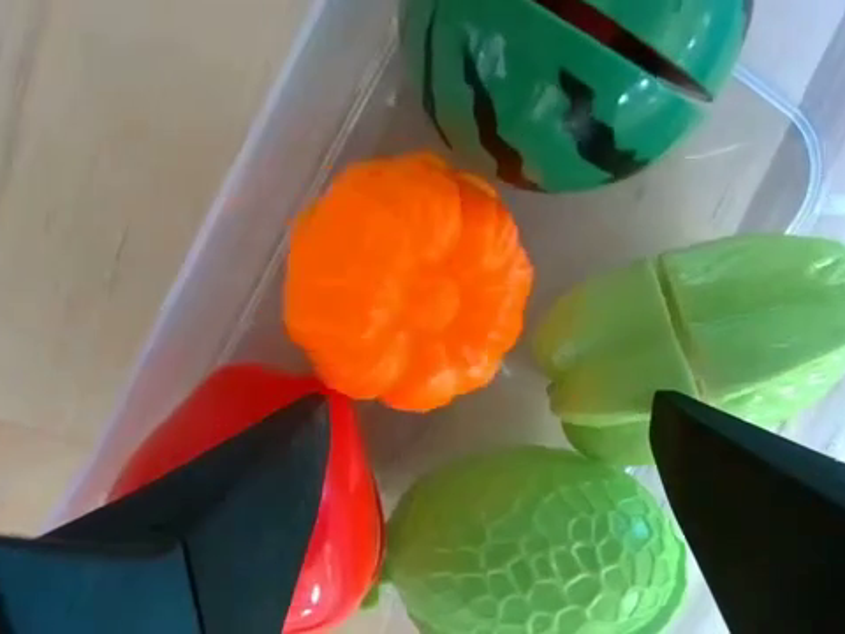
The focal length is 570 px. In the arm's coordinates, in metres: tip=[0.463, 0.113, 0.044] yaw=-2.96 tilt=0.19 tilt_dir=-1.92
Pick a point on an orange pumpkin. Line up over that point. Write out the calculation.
Orange pumpkin: pixel (409, 270)
Going straight down, the gripper lands at: (465, 358)
Error right in the picture ≈ -0.016 m
Error up in the picture ≈ 0.028 m
Picture right, in the arm's axes = (cos(yaw), sin(yaw)) = (cos(-2.96), sin(-2.96)) = (-0.984, -0.181)
Picture up, in the arm's axes = (-sin(yaw), cos(yaw)) = (0.181, -0.984)
Move = error right × picture right + error up × picture up = -0.016 × (-0.984, -0.181) + 0.028 × (0.181, -0.984) = (0.021, -0.025) m
Goal = tip + move = (0.463, 0.113) + (0.021, -0.025) = (0.484, 0.088) m
Length of the move = √(0.021² + (-0.025)²) = 0.033 m
Lined up to begin with (within 0.02 m)? 0.033 ≥ 0.02, so no
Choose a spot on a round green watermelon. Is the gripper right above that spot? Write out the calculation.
Round green watermelon: pixel (569, 85)
Going straight down, the gripper lands at: (465, 358)
Error right in the picture ≈ 0.009 m
Error up in the picture ≈ 0.059 m
Picture right, in the arm's axes = (cos(yaw), sin(yaw)) = (cos(-2.96), sin(-2.96)) = (-0.984, -0.181)
Picture up, in the arm's axes = (-sin(yaw), cos(yaw)) = (0.181, -0.984)
Move = error right × picture right + error up × picture up = 0.009 × (-0.984, -0.181) + 0.059 × (0.181, -0.984) = (0.002, -0.060) m
Goal = tip + move = (0.463, 0.113) + (0.002, -0.060) = (0.465, 0.053) m
Length of the move = √(0.002² + (-0.060)²) = 0.060 m
Lined up (within 0.02 m)? 0.060 ≥ 0.02, so no
